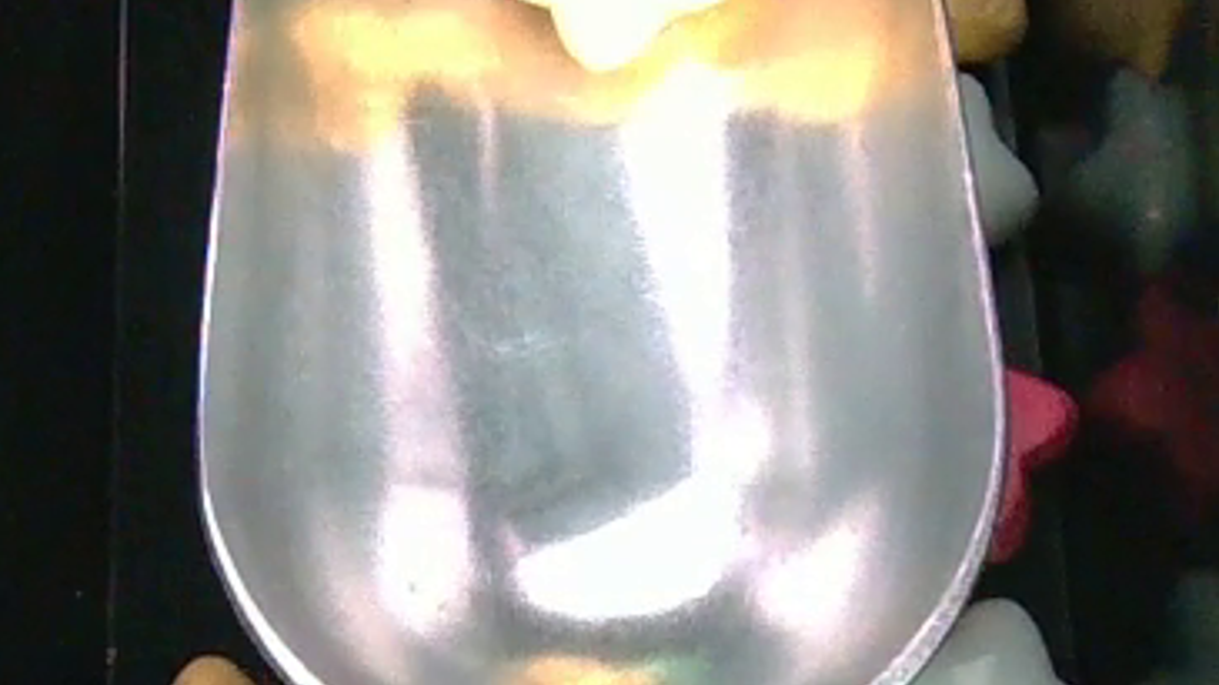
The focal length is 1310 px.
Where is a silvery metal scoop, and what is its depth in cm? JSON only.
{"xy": [602, 375], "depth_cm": 11.6}
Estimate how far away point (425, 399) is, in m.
0.116
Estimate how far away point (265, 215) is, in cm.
11.6
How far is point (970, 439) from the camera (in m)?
0.100
